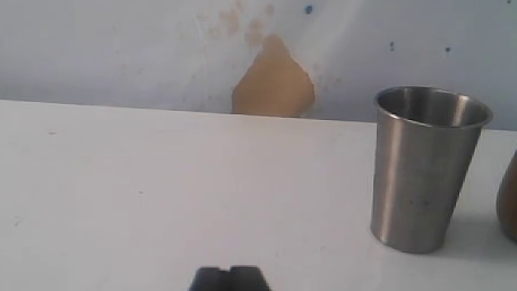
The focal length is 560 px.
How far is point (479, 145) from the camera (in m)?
0.702
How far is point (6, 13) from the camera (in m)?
0.790
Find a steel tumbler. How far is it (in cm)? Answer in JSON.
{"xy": [427, 169], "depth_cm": 43.7}
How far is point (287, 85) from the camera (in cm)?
79.6
